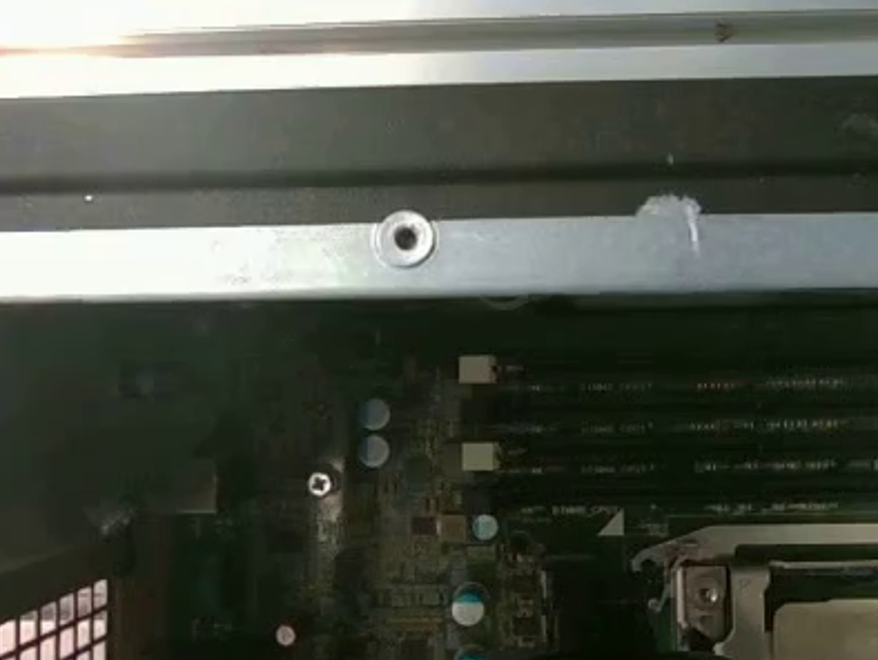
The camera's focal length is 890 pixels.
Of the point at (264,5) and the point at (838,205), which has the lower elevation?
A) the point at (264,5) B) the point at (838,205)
A
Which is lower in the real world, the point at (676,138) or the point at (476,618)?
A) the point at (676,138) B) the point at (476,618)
B
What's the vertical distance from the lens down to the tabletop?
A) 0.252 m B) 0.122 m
A
